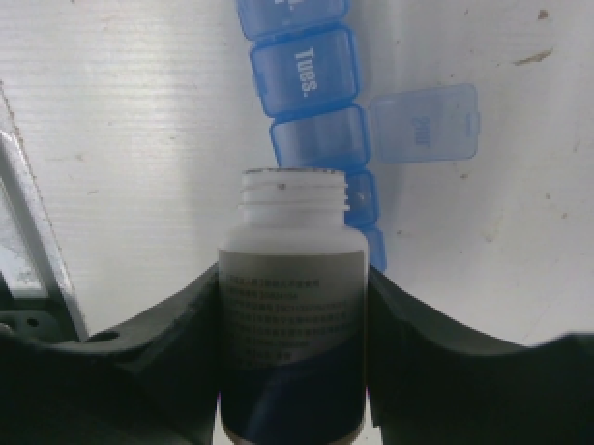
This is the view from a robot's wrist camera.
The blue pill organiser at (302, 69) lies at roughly 5.3 in from the camera.
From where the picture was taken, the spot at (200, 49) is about 5.9 in away.
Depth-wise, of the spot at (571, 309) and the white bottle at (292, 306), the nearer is the white bottle at (292, 306).
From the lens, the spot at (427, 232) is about 7.6 in away.
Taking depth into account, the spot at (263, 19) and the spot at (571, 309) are 9.4 in apart.
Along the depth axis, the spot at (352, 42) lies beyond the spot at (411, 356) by 2.1 in.
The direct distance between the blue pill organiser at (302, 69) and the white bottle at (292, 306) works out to 3.4 in.
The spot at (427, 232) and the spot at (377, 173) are 1.8 in apart.
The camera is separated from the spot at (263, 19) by 4.9 in.
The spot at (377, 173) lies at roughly 7.0 in from the camera.
